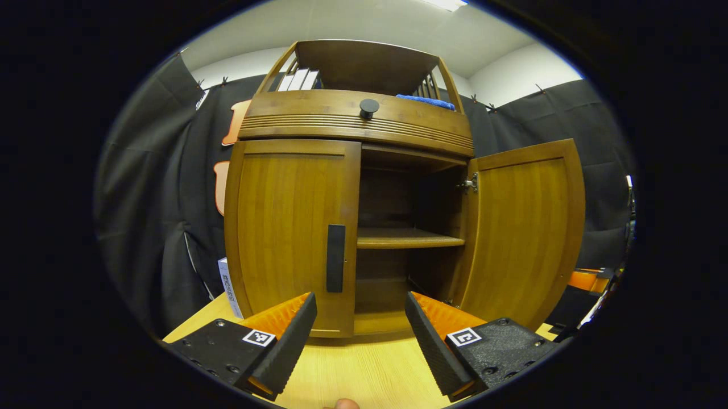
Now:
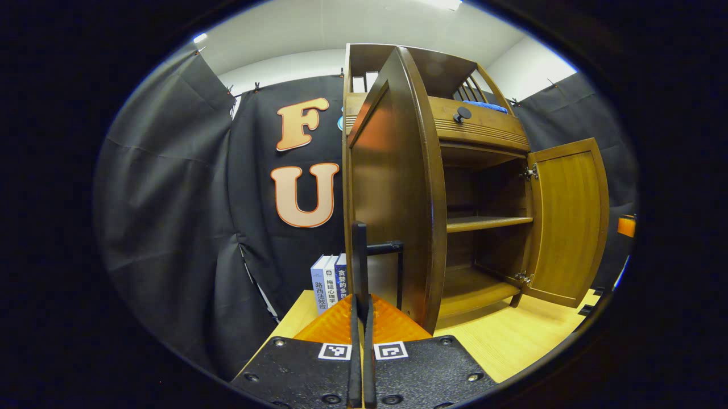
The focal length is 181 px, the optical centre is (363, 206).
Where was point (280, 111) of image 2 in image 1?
[233, 107]
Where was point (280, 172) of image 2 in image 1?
[221, 166]
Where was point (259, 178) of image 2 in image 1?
[207, 170]
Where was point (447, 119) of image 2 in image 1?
[352, 115]
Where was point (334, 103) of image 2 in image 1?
hidden
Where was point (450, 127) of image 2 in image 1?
[350, 124]
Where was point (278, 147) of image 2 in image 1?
[223, 142]
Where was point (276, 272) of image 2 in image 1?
[215, 262]
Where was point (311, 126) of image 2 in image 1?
hidden
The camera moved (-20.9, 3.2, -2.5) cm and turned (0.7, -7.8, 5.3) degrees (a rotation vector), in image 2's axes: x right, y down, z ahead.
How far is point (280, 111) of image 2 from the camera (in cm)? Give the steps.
Same point in image 1: (233, 107)
Lens distortion: too large to triangulate
Estimated depth ≈ 78.8 cm
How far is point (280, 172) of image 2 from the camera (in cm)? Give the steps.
Same point in image 1: (221, 166)
Lens distortion: too large to triangulate
Estimated depth ≈ 78.3 cm
